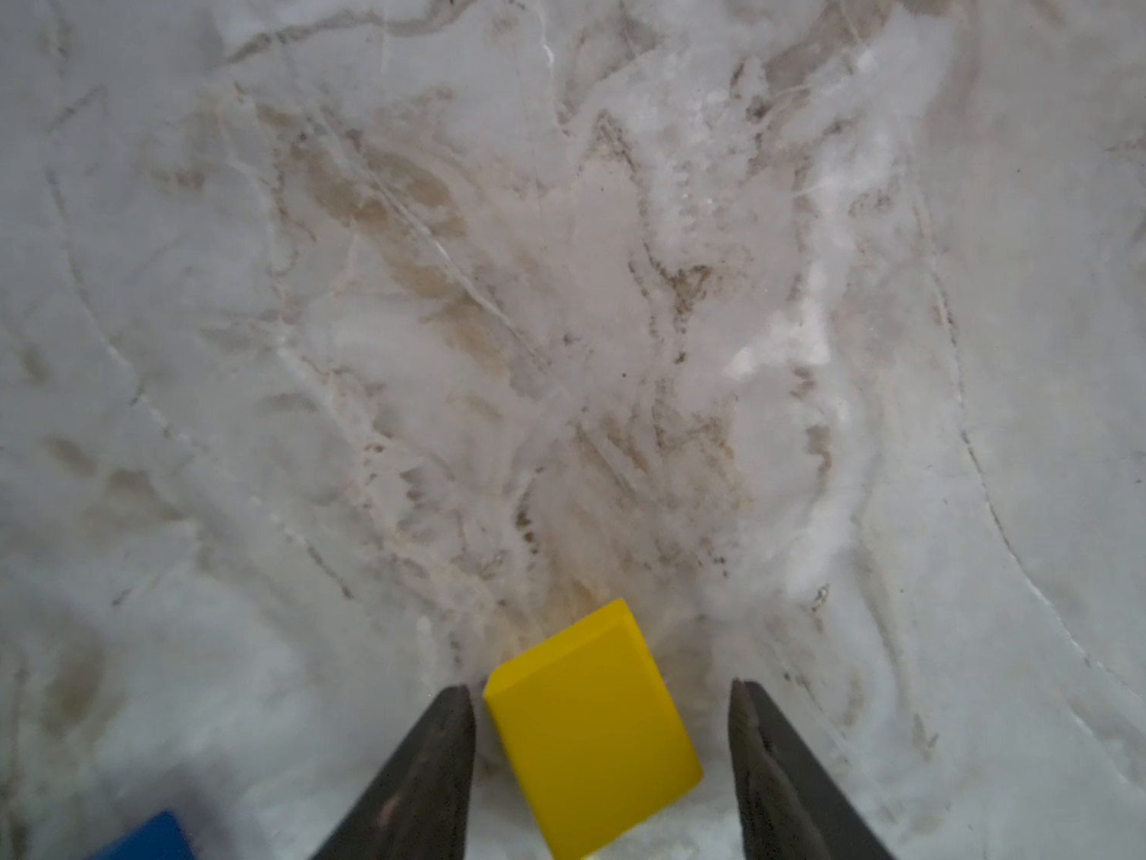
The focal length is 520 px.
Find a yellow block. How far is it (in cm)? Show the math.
Pixel: (581, 708)
Edge pixels: (513, 768), (670, 696)
Apparent size = sqrt((670 - 513)**2 + (768 - 696)**2) = 173 px
True size ~ 2.9 cm
Distance = focal length * true size / apparent size = 520 * 2.9 / 173 = 8.7 cm
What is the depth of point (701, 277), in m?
0.12
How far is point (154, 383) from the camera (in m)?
0.10
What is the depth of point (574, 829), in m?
0.09
